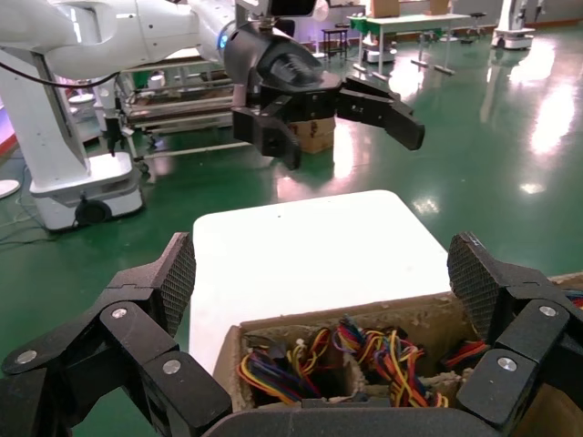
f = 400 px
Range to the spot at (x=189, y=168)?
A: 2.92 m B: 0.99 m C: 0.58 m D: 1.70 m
A

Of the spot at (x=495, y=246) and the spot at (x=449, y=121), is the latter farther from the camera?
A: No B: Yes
B

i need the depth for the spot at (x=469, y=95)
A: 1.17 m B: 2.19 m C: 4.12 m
C

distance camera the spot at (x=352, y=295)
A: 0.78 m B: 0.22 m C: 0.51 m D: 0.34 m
A

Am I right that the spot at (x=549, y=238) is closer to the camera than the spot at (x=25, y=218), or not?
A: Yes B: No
A

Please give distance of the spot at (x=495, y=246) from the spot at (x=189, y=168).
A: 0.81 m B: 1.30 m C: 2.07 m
C

